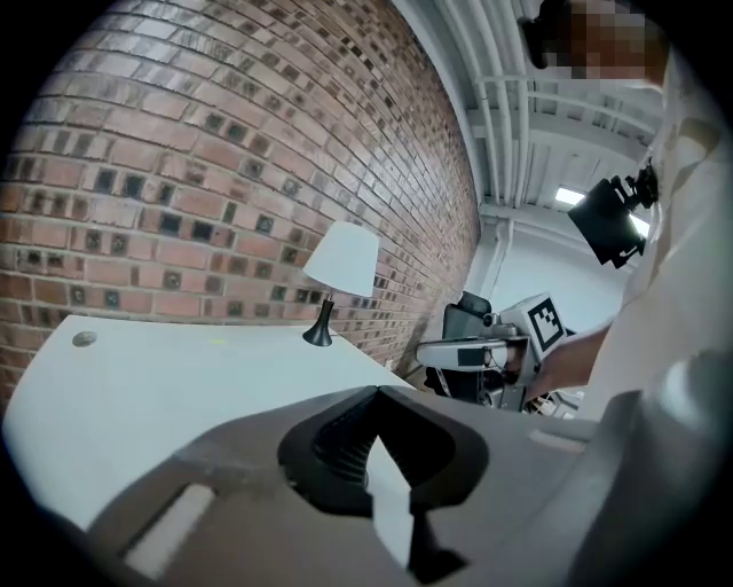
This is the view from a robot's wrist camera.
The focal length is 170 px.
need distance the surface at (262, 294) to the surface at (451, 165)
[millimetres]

Best guess: 1473 millimetres.

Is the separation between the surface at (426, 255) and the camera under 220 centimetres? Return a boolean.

True

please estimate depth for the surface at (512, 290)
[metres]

2.187 metres from the camera.

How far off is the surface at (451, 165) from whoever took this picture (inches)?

Approximately 41.2 inches.

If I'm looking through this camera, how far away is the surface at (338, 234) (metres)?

0.432 metres, roughly.

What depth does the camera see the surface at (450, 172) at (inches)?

Its depth is about 41.9 inches.

